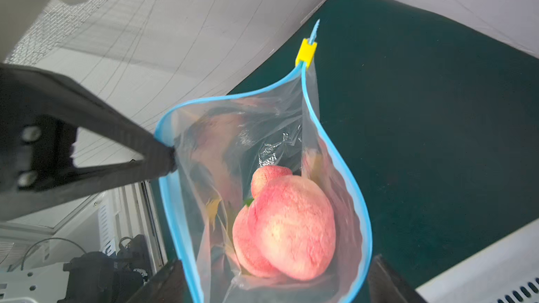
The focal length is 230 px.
In this image, the white basket seen at (518, 300) sits on the gripper's right.
The gripper's remaining advance to be level with the white basket seen at (518, 300) is 10.6 centimetres.
Viewed through the wrist-mounted camera, the white basket seen at (518, 300) is displaced vertically from the gripper's boresight by 18.9 centimetres down.
